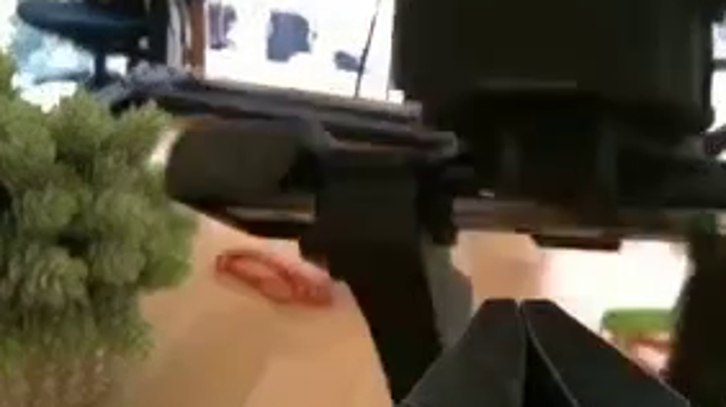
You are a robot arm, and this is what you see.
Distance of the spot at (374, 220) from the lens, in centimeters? Roughly 18 centimeters.
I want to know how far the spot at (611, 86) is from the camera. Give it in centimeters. 13 centimeters or so.
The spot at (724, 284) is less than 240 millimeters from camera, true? Yes
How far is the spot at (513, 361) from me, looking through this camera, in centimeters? The spot at (513, 361) sits about 8 centimeters away.
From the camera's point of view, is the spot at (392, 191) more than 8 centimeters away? Yes
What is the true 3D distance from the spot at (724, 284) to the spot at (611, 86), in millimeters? roughly 52 millimeters
